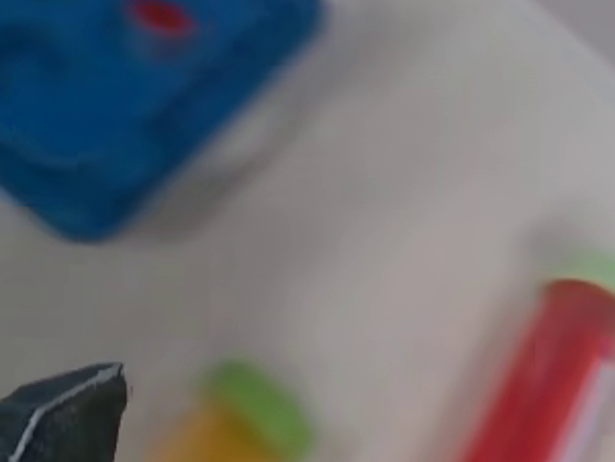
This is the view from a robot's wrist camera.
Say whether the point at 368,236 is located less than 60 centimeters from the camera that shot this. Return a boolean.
True
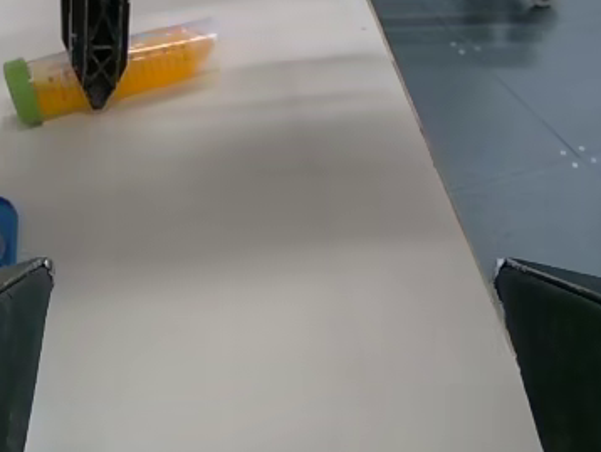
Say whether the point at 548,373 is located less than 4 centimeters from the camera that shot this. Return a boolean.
False
